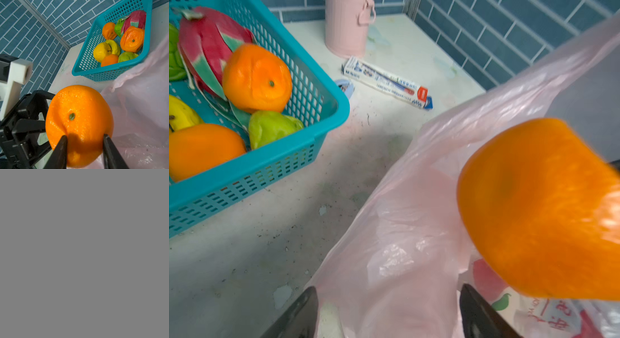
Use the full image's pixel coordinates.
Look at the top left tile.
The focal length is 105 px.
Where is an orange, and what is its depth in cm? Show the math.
Location: (79, 119)
Edge pixels: (54, 96), (102, 151)
Span in pixels = √((102 - 54)² + (151 - 96)²) = 73 px
Physical span ≈ 6.6 cm
Depth = focal length × physical span / span in pixels = 105 × 6.6 / 73 = 9.5 cm
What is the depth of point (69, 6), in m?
0.637
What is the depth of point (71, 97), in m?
0.105
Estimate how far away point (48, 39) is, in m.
0.833
